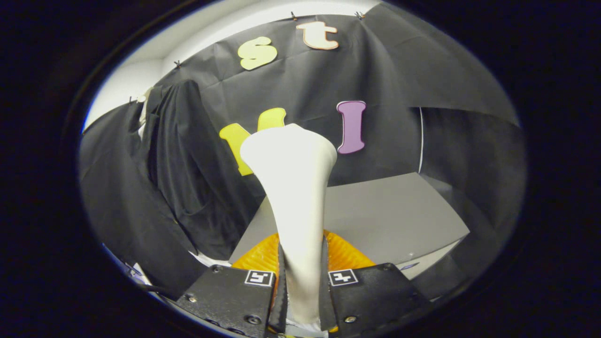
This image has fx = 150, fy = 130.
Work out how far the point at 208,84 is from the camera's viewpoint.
~0.562 meters
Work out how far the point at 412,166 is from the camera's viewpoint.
~0.693 meters
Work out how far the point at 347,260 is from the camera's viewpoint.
~0.083 meters
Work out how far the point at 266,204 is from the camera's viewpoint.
~0.480 meters
